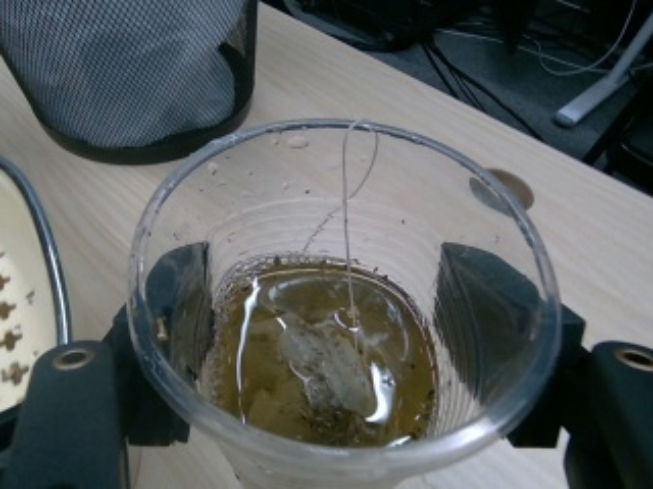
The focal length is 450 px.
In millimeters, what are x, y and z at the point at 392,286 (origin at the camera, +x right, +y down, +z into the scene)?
(21, 13, 143)

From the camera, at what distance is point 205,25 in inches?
11.06

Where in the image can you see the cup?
[343,337]

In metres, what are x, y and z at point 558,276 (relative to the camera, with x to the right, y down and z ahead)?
(0.156, 0.022, 0.317)

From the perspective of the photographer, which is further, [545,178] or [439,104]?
[439,104]

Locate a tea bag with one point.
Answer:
(323, 367)

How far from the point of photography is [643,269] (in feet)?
1.082

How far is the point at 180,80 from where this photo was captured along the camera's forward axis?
0.302 metres

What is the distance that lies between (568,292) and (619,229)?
0.085 meters

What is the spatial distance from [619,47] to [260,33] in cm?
176.9

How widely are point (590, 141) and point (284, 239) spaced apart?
1587 mm

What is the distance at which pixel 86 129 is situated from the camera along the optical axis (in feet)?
1.043

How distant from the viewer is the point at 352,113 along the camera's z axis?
40.6cm

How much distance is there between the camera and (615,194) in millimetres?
377

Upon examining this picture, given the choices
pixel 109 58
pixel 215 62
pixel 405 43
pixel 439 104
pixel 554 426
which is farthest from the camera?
pixel 405 43

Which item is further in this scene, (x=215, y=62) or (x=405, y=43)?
(x=405, y=43)

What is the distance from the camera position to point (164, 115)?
0.318 metres

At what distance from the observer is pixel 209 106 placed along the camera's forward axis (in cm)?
33.9

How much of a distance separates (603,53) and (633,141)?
4.115ft
